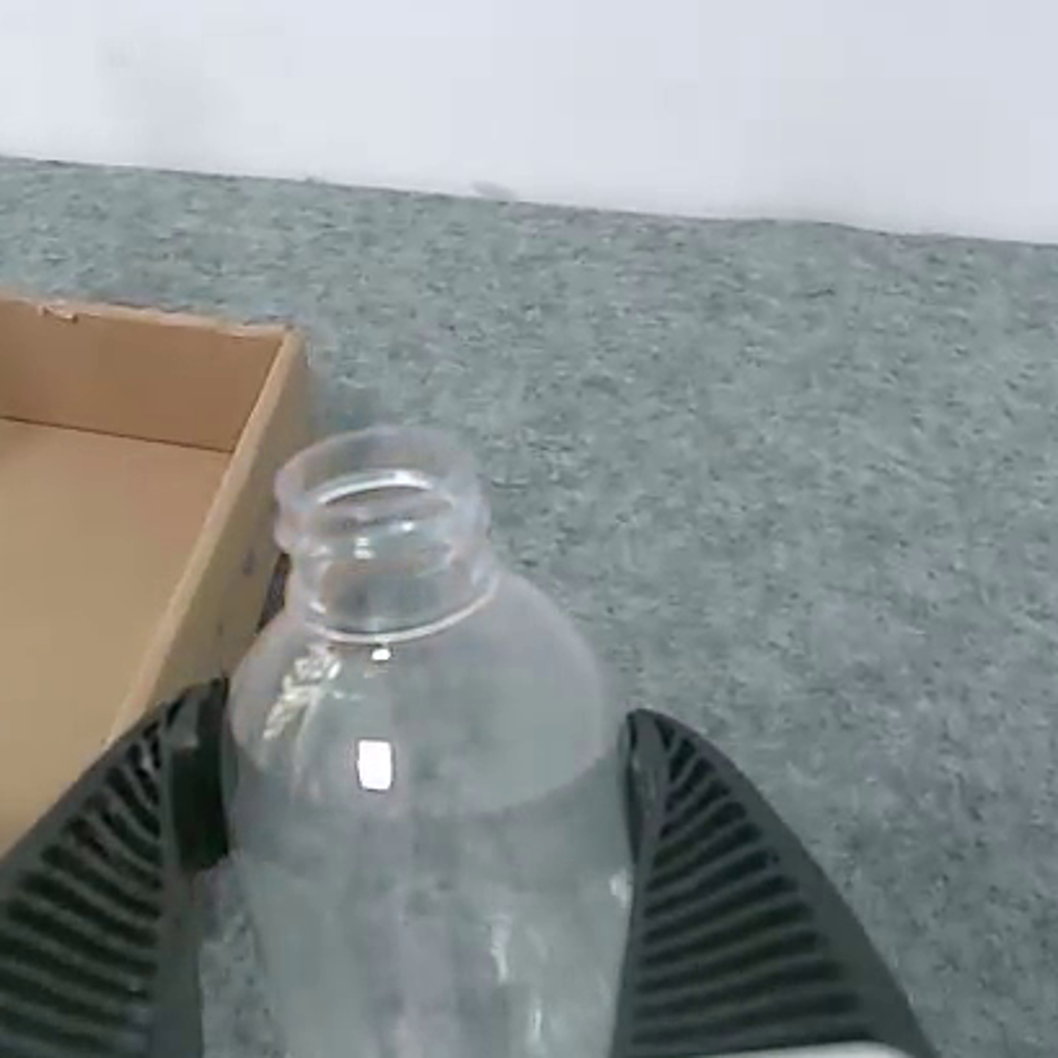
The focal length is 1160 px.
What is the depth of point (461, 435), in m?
0.345
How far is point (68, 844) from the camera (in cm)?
10.4
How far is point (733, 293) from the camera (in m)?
0.385
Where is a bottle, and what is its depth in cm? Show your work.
Location: (425, 761)
Endpoints: (228, 769), (622, 769)
Apparent size = 622 - 228 = 394 px
Actual size: about 4.1 cm
Depth = focal length * actual size / apparent size = 1160 * 4.1 / 394 = 12.1 cm
